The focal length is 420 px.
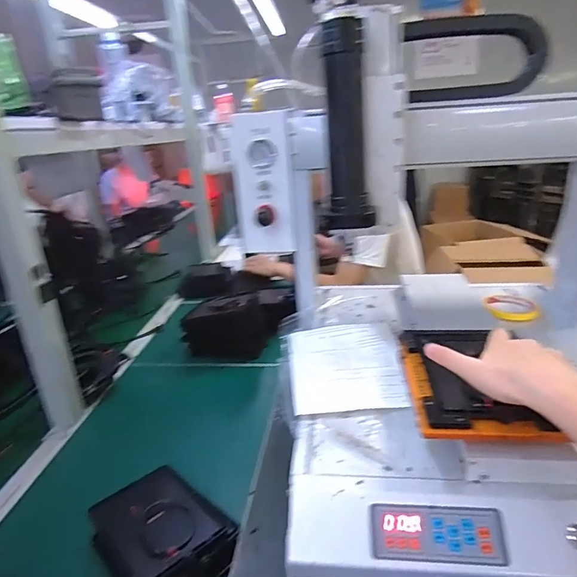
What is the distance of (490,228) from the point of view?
8.687 ft

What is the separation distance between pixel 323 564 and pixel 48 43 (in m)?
1.94

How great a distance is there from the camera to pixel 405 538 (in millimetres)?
377

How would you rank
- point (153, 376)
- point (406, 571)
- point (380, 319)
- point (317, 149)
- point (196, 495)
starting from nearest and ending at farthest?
point (406, 571) → point (196, 495) → point (317, 149) → point (380, 319) → point (153, 376)

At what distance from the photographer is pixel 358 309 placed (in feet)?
2.62

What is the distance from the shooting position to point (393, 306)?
78.4 cm

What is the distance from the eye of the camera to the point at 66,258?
1393 millimetres

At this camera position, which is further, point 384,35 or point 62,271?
point 62,271

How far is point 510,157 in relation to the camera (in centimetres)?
70.6

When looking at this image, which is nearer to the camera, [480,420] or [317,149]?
[480,420]

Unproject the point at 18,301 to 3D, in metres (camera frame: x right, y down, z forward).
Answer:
(-0.438, 0.020, 0.688)

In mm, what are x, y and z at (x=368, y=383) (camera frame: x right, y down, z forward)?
(107, 126, 554)

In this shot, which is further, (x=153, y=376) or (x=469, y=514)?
(x=153, y=376)

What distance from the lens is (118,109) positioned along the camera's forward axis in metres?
1.19

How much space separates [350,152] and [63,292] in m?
1.17

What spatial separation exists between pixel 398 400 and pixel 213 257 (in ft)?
4.60

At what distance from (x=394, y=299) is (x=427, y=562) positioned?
0.50m

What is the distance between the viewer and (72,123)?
888 millimetres

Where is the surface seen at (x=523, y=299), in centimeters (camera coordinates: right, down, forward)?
(42.4, 2.0, 74.6)

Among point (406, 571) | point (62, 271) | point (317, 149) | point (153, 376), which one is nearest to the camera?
point (406, 571)

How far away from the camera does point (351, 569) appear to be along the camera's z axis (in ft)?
1.22

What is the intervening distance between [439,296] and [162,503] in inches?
22.10
